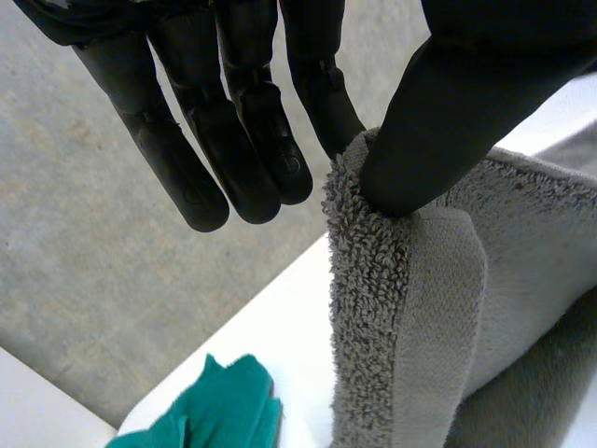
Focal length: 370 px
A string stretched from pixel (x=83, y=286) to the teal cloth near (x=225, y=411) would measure 37.0cm.
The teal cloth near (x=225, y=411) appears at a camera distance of 40.0cm.
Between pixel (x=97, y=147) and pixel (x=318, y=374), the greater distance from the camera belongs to pixel (x=97, y=147).
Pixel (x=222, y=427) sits 38.8cm from the camera.
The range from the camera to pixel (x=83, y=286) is 61.5cm.
